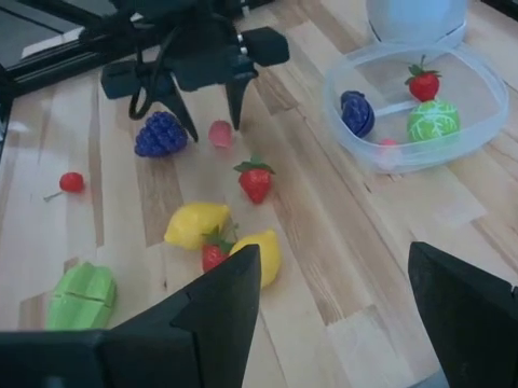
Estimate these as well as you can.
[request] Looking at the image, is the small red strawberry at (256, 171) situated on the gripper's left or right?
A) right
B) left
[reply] B
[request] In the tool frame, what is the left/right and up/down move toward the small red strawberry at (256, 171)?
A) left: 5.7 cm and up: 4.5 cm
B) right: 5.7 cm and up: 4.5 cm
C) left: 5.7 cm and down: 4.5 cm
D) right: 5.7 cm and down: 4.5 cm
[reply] C
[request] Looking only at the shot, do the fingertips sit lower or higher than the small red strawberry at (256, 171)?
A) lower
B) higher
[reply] A
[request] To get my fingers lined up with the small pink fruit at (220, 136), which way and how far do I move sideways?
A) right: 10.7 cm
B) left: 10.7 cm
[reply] B
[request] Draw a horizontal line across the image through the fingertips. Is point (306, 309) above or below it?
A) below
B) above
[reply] A
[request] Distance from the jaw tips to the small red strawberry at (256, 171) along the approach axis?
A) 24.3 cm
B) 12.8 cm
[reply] A
